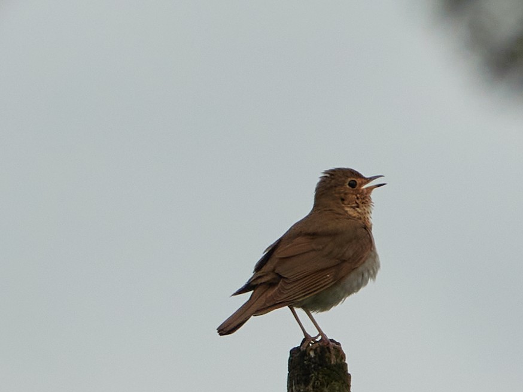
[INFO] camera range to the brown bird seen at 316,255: 103 centimeters
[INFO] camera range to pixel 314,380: 73 centimeters
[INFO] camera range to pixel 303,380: 73 centimeters
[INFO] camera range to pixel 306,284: 100 centimeters
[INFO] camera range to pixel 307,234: 106 centimeters
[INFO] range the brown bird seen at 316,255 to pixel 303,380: 31 centimeters
